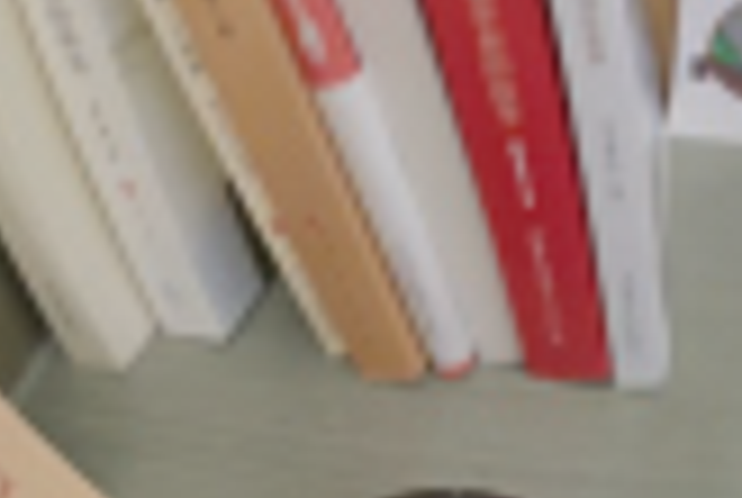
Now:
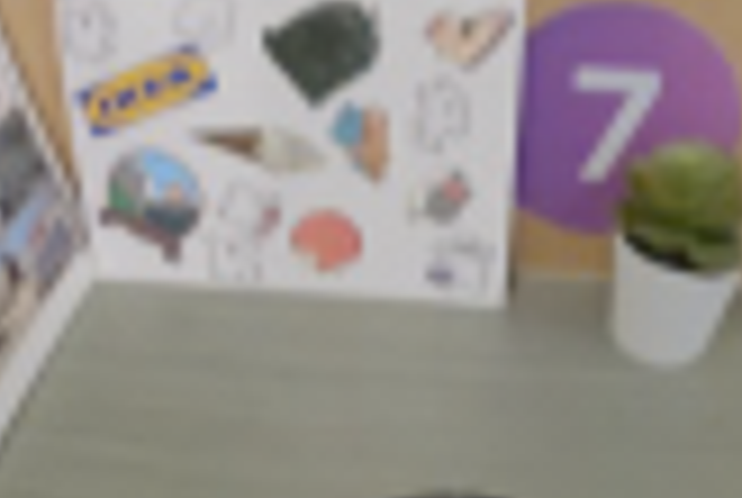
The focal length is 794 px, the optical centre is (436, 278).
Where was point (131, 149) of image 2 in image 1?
out of view
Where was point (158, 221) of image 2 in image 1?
out of view
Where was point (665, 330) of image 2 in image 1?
out of view
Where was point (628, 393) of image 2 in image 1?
out of view
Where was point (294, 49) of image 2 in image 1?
out of view
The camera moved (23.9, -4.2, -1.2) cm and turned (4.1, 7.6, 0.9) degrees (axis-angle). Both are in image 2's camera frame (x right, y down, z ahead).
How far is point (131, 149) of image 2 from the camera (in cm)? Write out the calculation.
Match in image 1: out of view, so can't triangulate
Estimated depth ≈ 35.4 cm
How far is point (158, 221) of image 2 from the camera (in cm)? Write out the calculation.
Match in image 1: out of view, so can't triangulate
Estimated depth ≈ 37.3 cm
